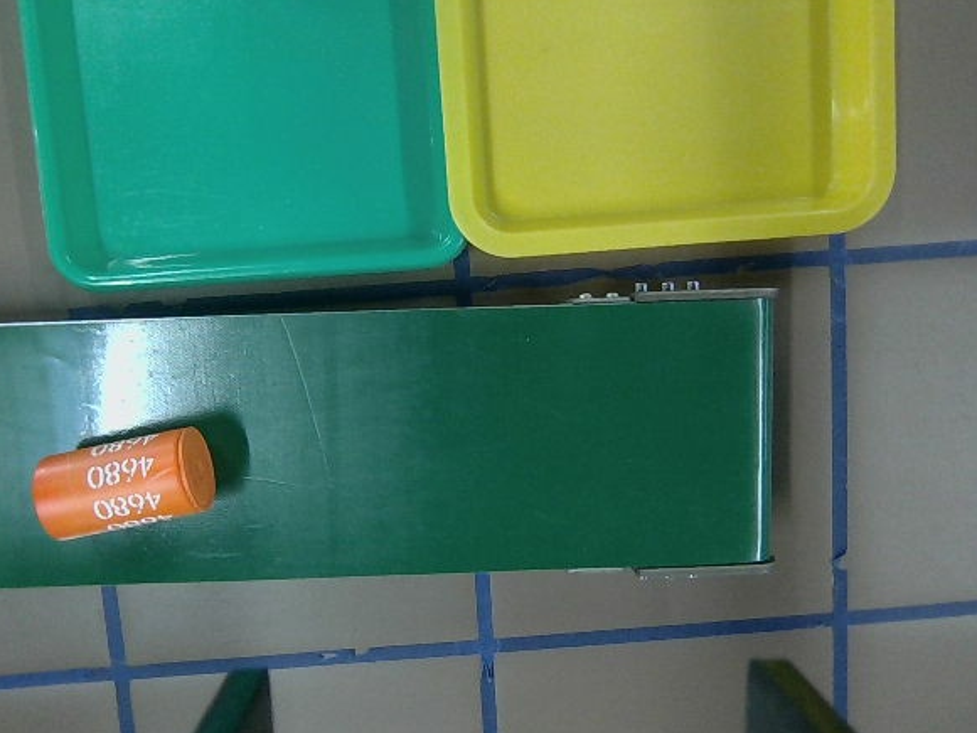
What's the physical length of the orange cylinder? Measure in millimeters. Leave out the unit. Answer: 94
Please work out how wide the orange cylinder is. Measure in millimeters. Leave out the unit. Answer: 47
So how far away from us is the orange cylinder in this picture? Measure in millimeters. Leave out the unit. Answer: 413
